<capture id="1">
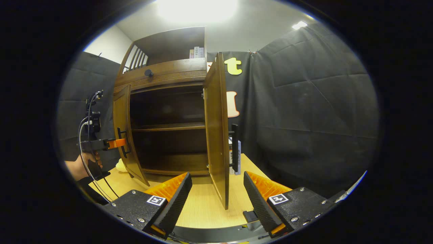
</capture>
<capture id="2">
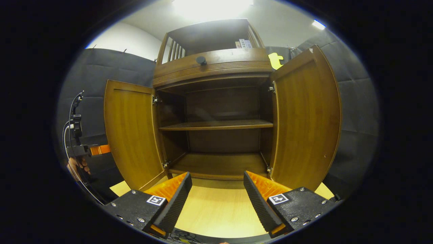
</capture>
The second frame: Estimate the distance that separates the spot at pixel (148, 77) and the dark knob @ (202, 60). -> 143.9cm.
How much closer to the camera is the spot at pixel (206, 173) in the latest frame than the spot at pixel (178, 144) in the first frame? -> 36.1cm.
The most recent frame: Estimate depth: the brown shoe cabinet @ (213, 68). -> 40.3cm.
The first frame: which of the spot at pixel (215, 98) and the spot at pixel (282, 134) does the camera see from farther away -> The spot at pixel (282, 134).
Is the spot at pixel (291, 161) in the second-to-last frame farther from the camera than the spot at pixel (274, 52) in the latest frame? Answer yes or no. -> No.
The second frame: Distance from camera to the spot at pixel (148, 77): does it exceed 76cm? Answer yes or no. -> Yes.
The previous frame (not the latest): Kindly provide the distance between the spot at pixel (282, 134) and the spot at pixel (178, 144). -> 85.6cm.
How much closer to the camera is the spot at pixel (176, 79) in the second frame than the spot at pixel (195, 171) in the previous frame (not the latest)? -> 10.4cm.
